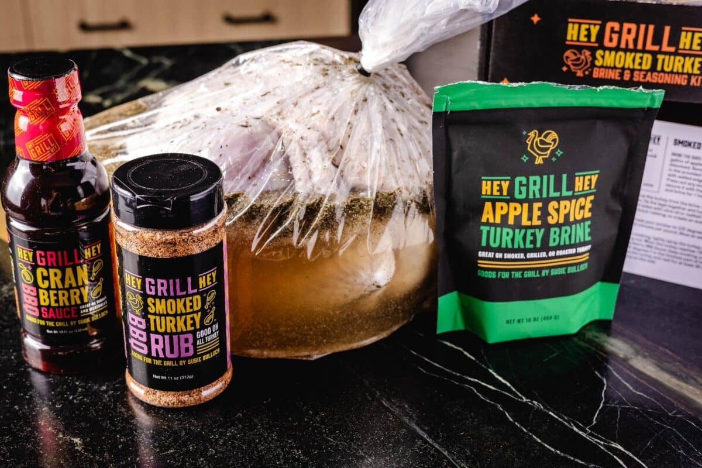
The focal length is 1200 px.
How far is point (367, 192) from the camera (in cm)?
82.3
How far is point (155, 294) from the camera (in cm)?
74.2
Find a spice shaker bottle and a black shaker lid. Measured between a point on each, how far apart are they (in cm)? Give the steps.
Spice shaker bottle: pixel (173, 278), depth ≈ 73.8 cm
Black shaker lid: pixel (167, 191), depth ≈ 72.0 cm
Gap in the image plane ≈ 5.3 cm
Depth gap = 73.8 - 72.0 = 1.8 cm
Total distance = sqrt(gap in the image plane^2 + depth gap^2) = sqrt(5.3^2 + 1.8^2) = 5.6 cm
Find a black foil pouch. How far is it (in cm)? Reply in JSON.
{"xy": [534, 202], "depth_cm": 82.3}
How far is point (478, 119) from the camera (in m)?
0.81
